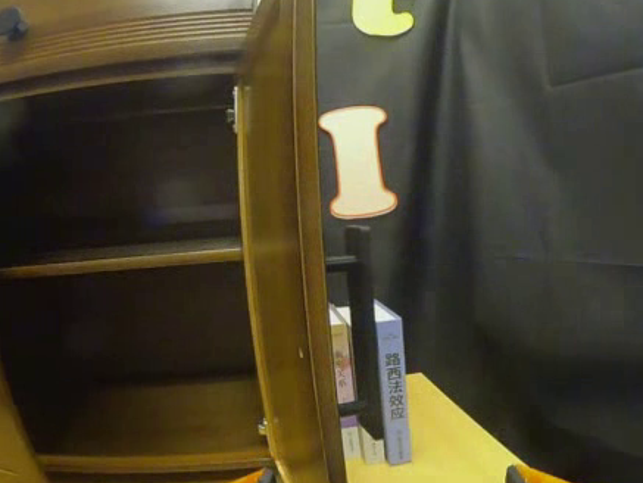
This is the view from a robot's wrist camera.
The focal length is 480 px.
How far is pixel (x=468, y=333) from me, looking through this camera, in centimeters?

~99.7 cm

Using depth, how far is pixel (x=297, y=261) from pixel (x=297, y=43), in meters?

~0.120 m

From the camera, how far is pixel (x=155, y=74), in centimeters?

~45.0 cm

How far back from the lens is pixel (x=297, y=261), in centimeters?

~22.6 cm

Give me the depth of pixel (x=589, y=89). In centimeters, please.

~68.8 cm

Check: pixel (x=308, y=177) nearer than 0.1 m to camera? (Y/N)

N

